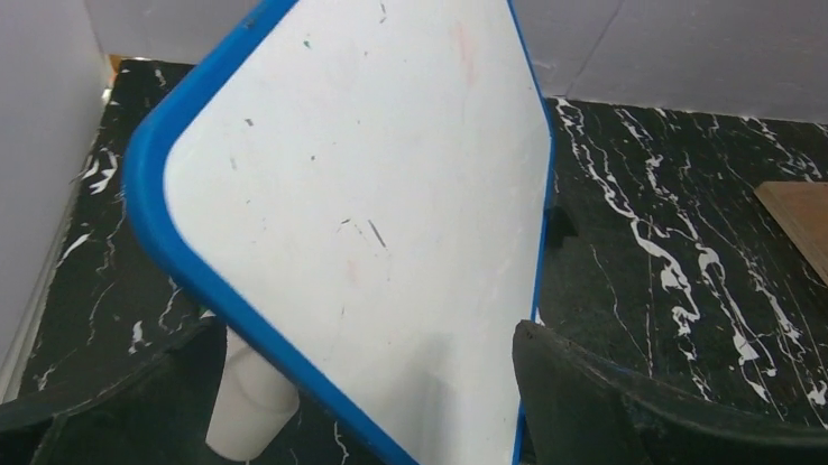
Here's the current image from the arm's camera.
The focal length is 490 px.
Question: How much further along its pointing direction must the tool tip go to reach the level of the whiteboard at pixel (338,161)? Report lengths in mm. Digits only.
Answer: 29

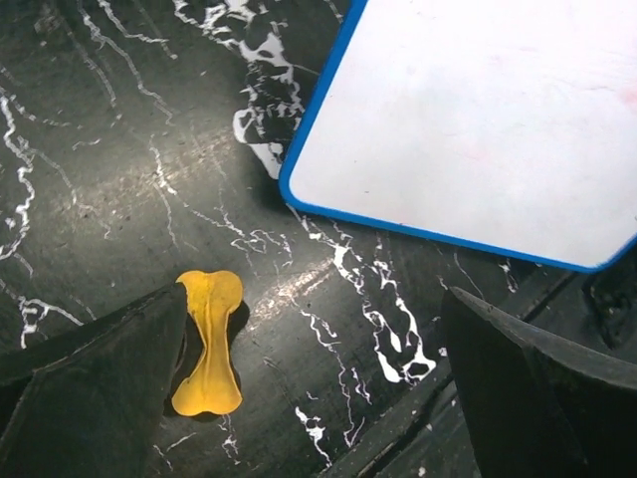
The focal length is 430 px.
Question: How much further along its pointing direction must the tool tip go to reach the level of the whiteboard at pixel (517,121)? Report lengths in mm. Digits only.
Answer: 120

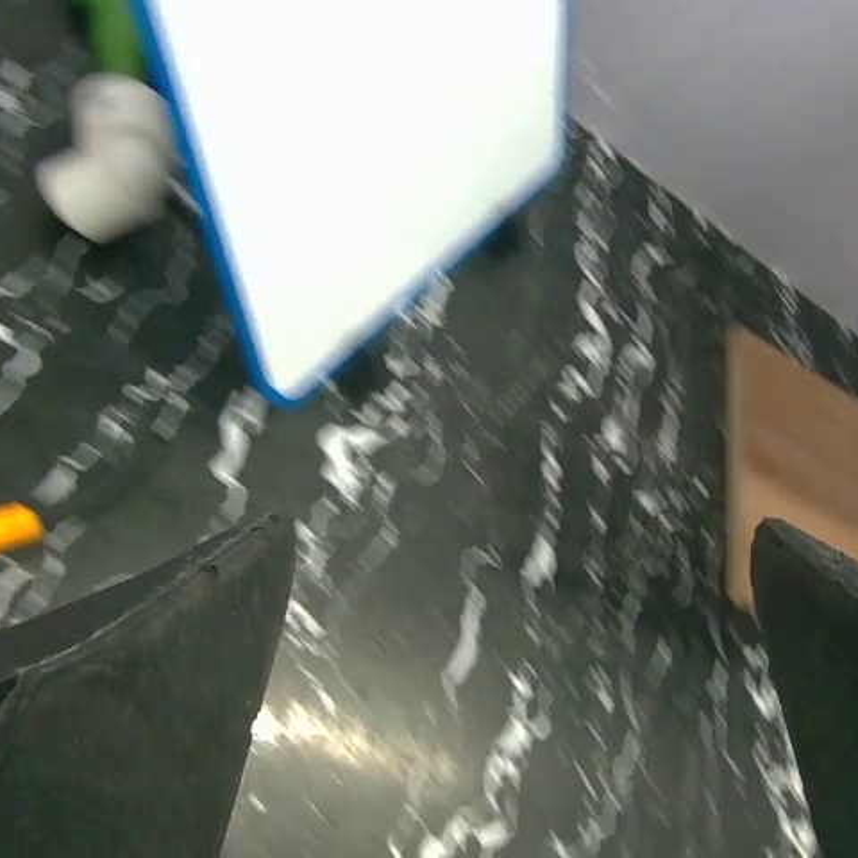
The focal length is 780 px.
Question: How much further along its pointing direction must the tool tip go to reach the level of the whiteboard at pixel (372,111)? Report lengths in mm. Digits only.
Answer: 243

